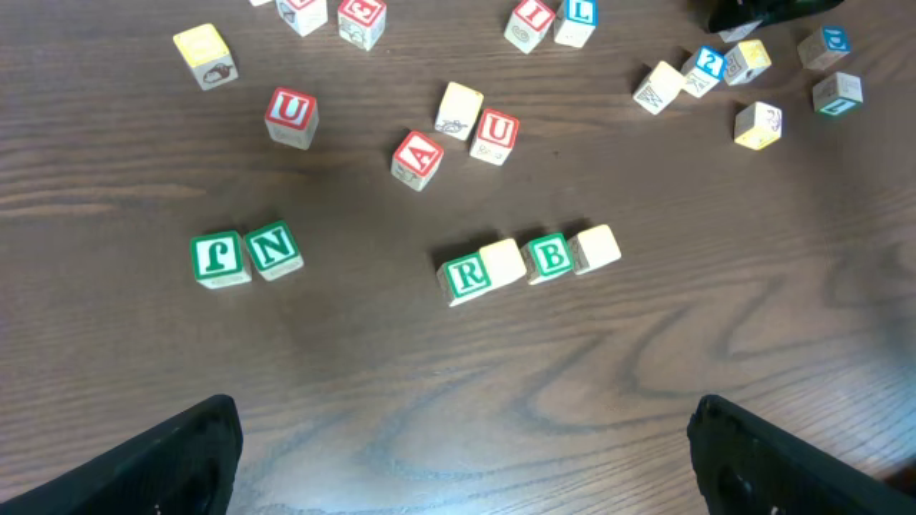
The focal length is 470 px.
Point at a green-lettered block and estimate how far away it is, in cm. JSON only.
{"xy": [272, 248], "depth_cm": 31.6}
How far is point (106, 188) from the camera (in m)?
0.332
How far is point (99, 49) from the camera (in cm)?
35.6
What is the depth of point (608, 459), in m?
0.359
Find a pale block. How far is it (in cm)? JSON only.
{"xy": [497, 128], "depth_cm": 37.7}
